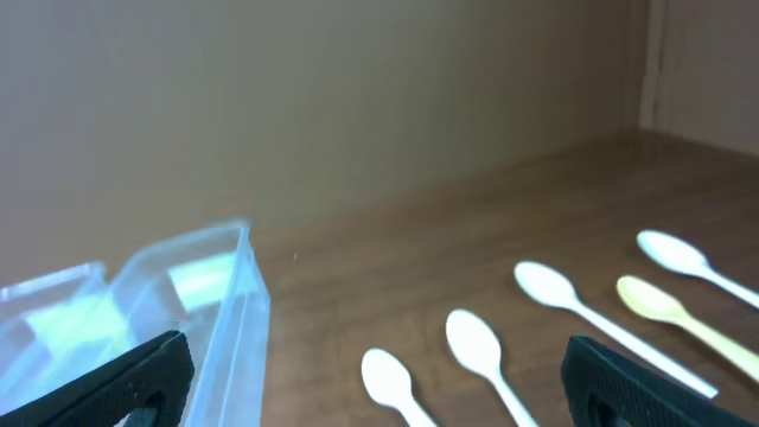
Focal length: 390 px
Which of the white spoon seen at [391, 380] or the yellow spoon seen at [658, 301] could be slid left, as the camera sees it, without getting any closer to the other? -> The white spoon
Scanning the photo from top to bottom, which of the yellow spoon seen at [658, 301] or the white spoon seen at [391, 380] would you reach last? -> The white spoon
Would moving the yellow spoon seen at [658, 301] rightward in the camera view bring it horizontally closer to the white spoon seen at [391, 380]? -> No
Starting a slow downward pan at the top of the picture, which would a viewer see before the other: the yellow spoon seen at [658, 301] or the white spoon seen at [391, 380]? -> The yellow spoon
